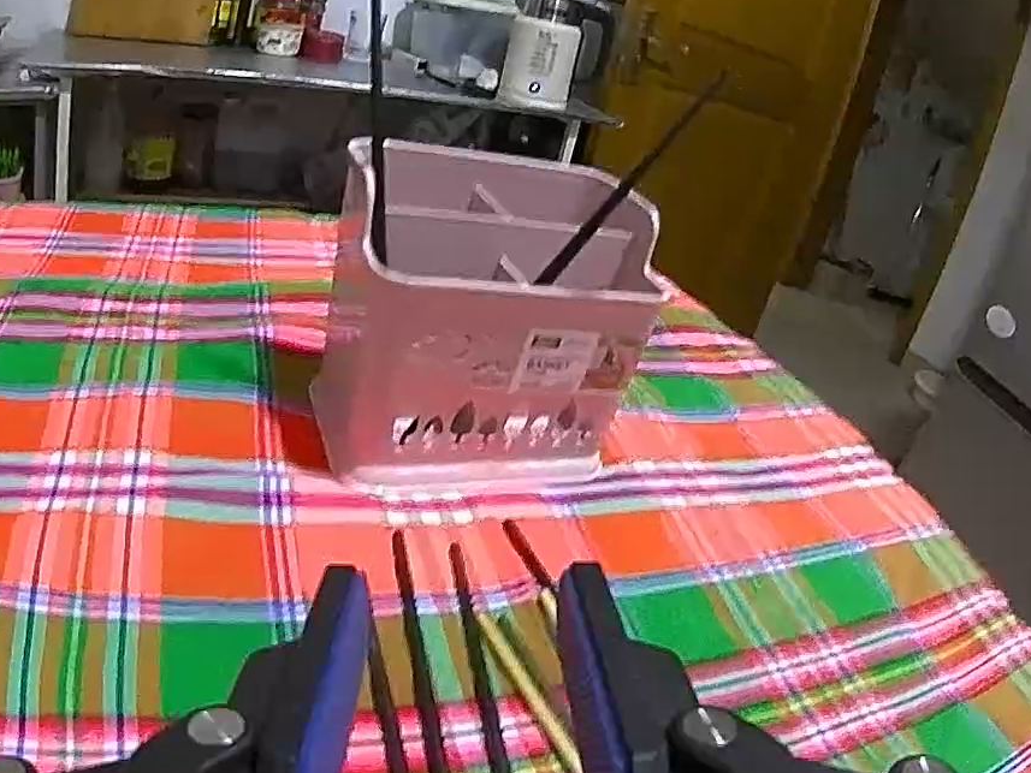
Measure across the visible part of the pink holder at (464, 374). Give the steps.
Real span ~ 17.6 cm
Edges: (465, 488), (517, 157)
Span in pixels = sqrt((517 - 465)**2 + (488 - 157)**2) = 335 px
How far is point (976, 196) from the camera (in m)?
2.397
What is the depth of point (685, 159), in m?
1.731
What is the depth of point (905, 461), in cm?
115.0
